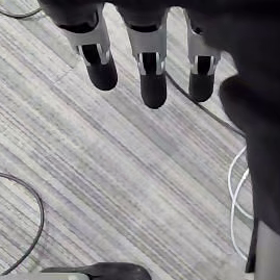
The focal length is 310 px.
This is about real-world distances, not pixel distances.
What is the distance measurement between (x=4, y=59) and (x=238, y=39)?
642mm

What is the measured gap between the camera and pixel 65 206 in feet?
1.923

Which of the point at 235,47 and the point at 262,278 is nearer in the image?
the point at 235,47

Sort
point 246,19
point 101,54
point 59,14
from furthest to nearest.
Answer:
point 101,54 → point 59,14 → point 246,19

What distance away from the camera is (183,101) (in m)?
0.653

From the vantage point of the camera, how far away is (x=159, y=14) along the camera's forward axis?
0.094 m

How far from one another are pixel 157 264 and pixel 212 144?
25.7cm

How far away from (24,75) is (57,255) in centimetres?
32.6

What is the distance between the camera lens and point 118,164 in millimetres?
612

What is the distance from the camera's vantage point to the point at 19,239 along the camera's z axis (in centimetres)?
56.7

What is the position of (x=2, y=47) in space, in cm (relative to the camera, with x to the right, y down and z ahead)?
(-24.4, -16.8, 62.5)

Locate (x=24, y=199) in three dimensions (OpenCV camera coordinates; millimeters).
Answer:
(-193, 102, 581)

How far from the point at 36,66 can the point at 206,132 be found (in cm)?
35.0

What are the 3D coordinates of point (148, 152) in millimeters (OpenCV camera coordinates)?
(17, 25, 623)

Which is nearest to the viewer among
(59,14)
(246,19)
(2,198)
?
(246,19)

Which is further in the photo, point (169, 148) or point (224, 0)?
point (169, 148)

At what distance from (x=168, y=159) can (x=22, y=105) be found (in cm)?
28.2

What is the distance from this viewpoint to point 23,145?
1.961 ft

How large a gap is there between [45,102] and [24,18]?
0.550ft

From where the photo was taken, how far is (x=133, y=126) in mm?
629

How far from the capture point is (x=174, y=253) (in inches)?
23.37

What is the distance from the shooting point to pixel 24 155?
59.5 centimetres

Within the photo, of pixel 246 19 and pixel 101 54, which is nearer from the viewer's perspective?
pixel 246 19
